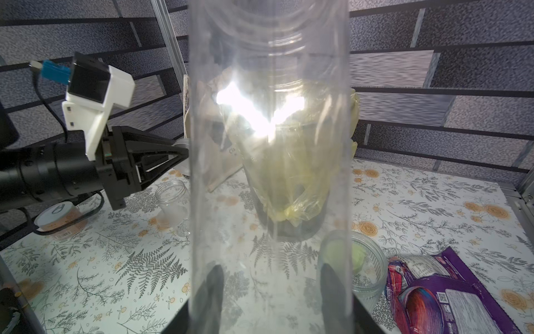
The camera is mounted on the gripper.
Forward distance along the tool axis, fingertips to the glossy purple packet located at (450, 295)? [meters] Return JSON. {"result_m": 0.111}
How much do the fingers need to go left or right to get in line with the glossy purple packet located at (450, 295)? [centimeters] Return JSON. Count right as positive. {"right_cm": 27.1}
